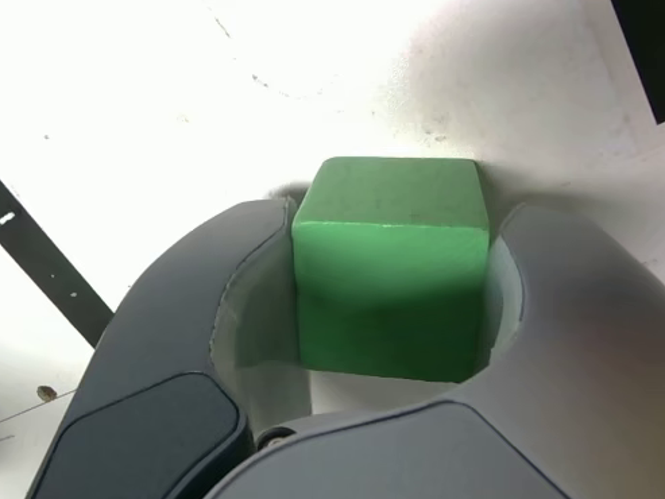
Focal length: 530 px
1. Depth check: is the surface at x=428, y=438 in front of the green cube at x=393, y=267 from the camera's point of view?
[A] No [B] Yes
[B] Yes
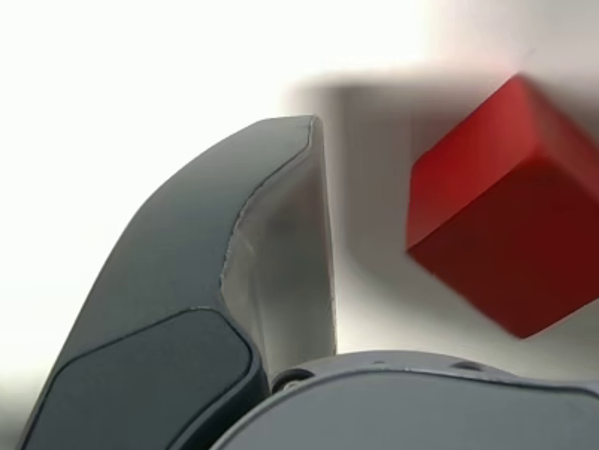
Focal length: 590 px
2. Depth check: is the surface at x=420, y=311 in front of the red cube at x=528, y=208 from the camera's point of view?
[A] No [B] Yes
[A] No
